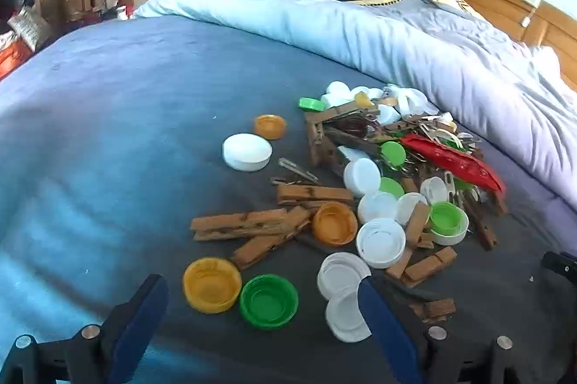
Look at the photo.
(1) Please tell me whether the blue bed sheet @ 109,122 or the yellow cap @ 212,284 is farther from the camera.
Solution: blue bed sheet
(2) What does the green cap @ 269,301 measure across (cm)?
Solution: 2.7
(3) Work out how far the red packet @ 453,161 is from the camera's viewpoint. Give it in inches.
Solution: 6.3
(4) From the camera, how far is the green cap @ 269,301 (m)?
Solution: 0.116
